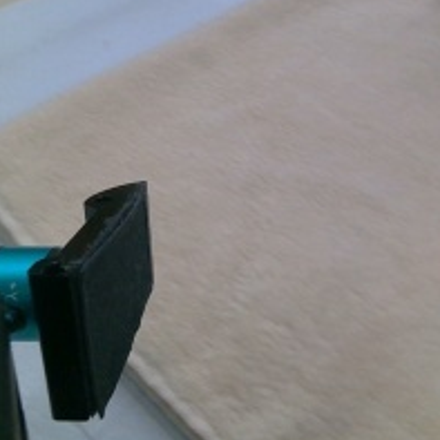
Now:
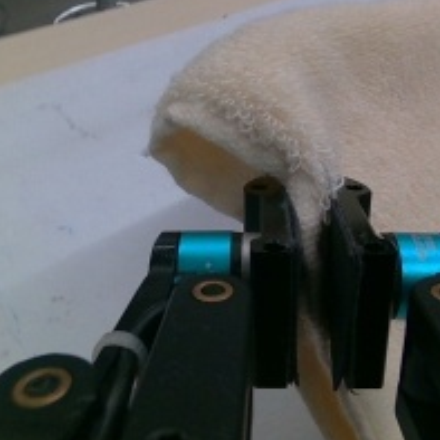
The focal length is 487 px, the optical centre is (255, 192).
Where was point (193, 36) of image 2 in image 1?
[38, 1]
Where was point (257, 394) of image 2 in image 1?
hidden
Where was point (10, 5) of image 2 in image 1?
out of view
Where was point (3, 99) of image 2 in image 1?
out of view
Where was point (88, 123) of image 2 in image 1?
out of view
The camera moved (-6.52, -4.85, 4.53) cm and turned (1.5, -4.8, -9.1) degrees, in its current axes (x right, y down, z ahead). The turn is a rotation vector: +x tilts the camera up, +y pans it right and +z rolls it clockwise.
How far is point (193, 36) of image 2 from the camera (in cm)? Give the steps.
In image 1: (38, 1)
Lens distortion: small
With the camera's turn undone = (38, 1) rotated by (-1.5, 4.8, 9.1) degrees = (117, -6)
Shift in x = 117 - 193 = -76 px
Pixels from centre = 117 - 255 = -138 px
Depth = (focal length × move right - pixels from centre × move ahead) / shift = (487 × (-6.52) - (-138) × 4.53) / (-76) = (-3175.24 - (-625.14)) / (-76) = -2550.1 / (-76) = 33.6 cm
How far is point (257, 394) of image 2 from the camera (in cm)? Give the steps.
In image 1: hidden, so can't triangulate
Depth by eye ≈ 17.5 cm
